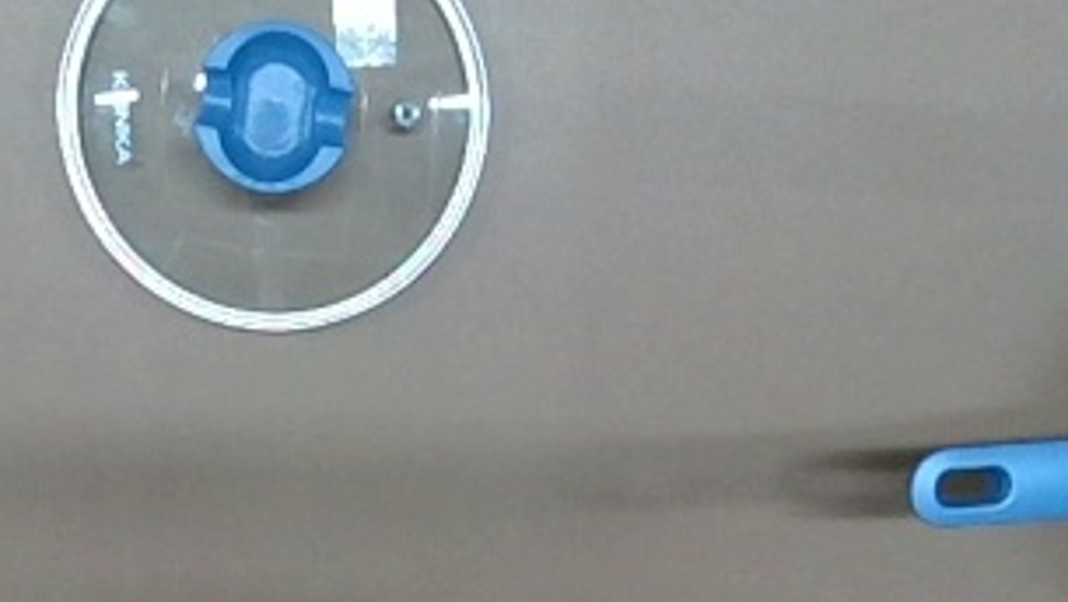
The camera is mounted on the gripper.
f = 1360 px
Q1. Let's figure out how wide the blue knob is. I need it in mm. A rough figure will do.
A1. 55 millimeters.

